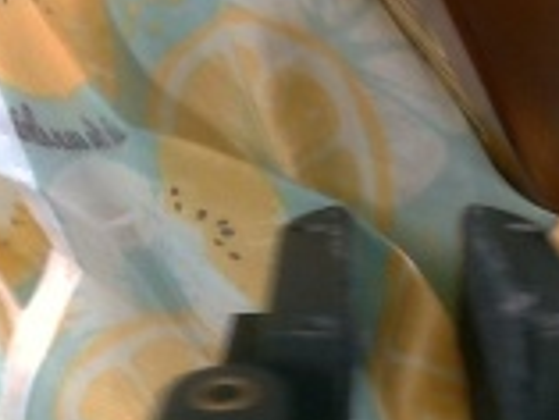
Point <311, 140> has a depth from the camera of 12.7 cm.
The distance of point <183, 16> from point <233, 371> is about 7.4 cm.
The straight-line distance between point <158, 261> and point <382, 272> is 3.3 cm.
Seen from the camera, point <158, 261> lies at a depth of 11.4 cm.
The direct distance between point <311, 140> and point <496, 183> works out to 3.1 cm.
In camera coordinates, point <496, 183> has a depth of 11.5 cm.
